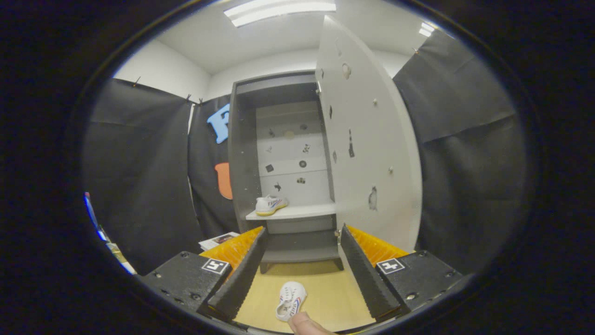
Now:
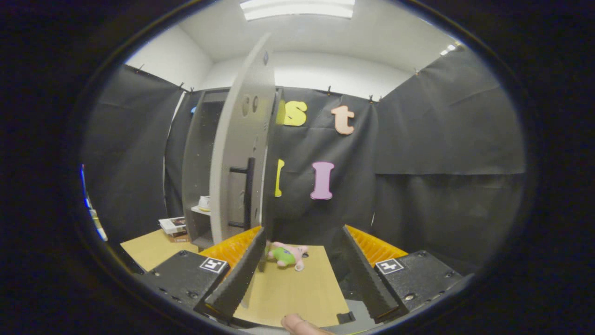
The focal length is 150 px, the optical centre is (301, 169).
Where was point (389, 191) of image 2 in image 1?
[430, 160]
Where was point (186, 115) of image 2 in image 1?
[203, 127]
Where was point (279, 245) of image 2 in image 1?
hidden
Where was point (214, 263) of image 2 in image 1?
on the gripper
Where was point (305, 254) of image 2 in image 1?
hidden
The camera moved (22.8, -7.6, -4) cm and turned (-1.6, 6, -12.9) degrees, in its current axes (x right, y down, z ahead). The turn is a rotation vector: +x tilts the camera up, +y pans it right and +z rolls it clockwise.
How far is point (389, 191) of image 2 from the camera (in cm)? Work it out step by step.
Match in image 1: (430, 160)
Lens distortion: too large to triangulate
Depth by eye ≈ 90.3 cm
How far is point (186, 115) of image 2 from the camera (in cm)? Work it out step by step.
Match in image 1: (203, 127)
Lens distortion: too large to triangulate
Depth by eye ≈ 96.3 cm
